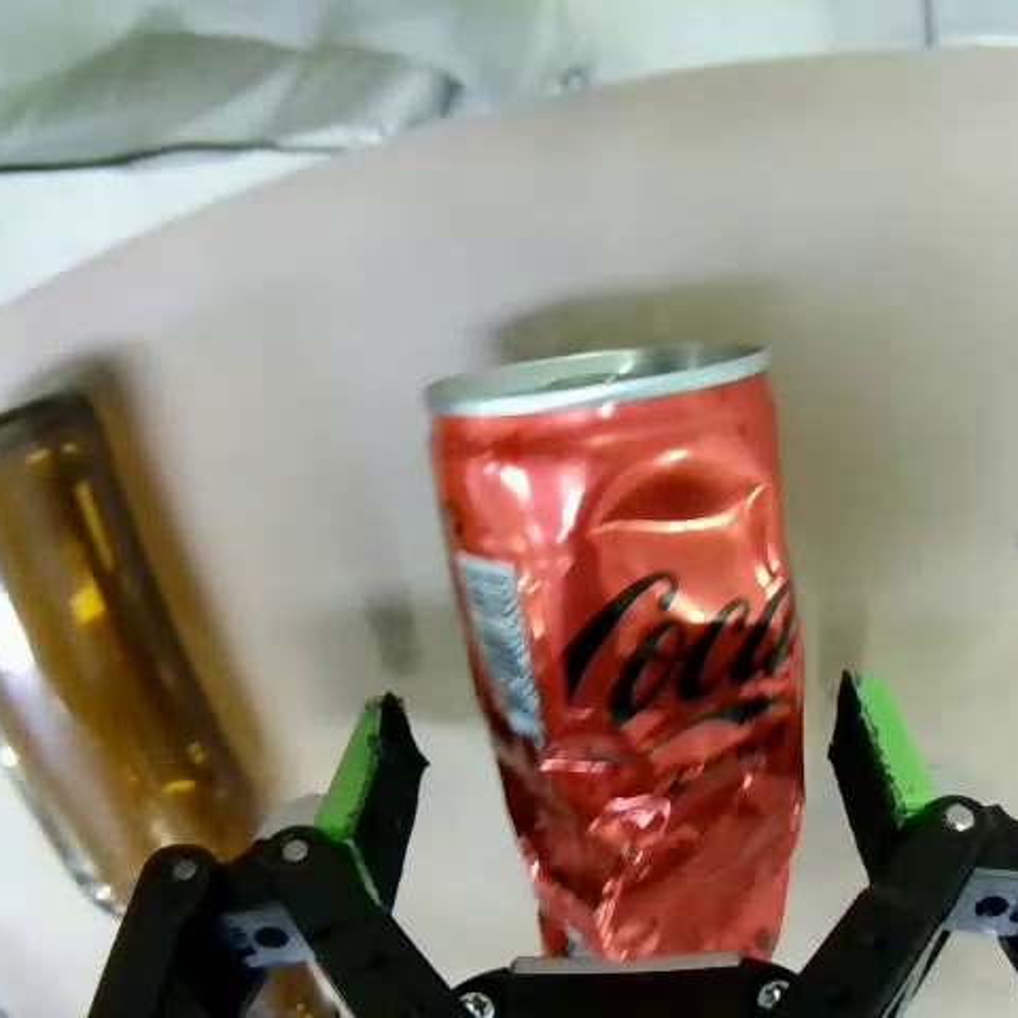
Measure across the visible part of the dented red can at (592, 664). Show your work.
Real span ≈ 4.8 cm
Edge pixels: (474, 678), (801, 640)
Apparent span = √((801 − 474)² + (678 − 640)²) = 329 px
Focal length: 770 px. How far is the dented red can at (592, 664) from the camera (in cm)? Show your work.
Distance = focal length × real span / apparent span = 770 × 4.8 / 329 = 11.2 cm
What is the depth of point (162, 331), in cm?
13.6
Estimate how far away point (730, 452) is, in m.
0.099
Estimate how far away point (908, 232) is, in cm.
11.6
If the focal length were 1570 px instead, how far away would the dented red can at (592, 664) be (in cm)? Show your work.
Distance = focal length × real span / apparent span = 1570 × 4.8 / 329 = 22.9 cm
